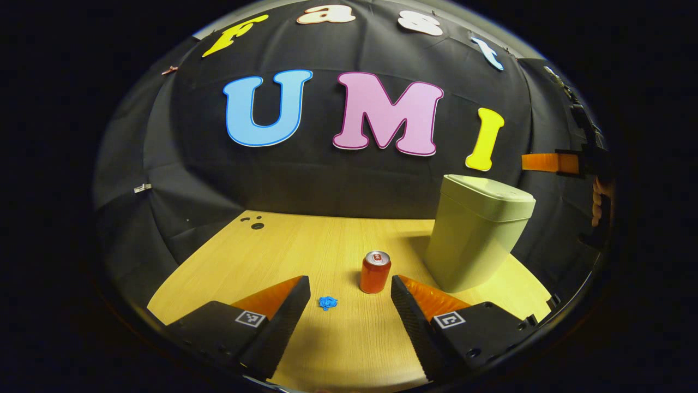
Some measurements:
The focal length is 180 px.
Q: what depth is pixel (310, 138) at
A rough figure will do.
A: approx. 55 centimetres
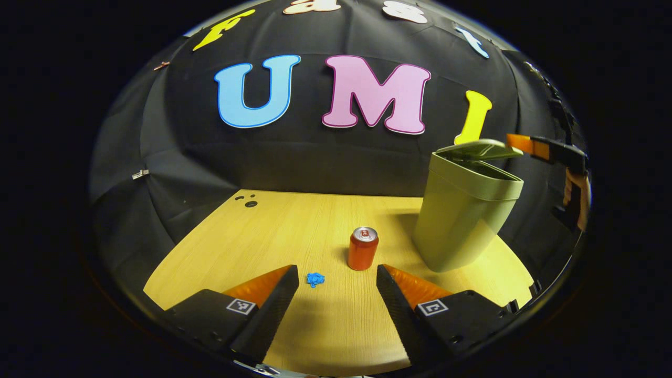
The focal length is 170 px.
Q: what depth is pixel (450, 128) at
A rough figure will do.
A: approx. 47 centimetres
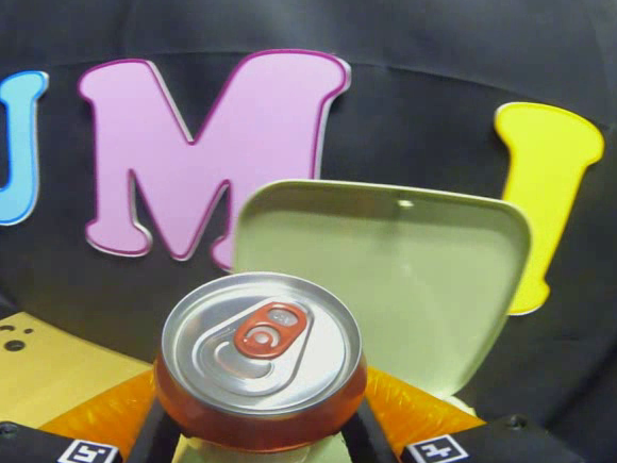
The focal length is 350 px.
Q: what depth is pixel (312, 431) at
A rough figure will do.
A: approx. 8 centimetres
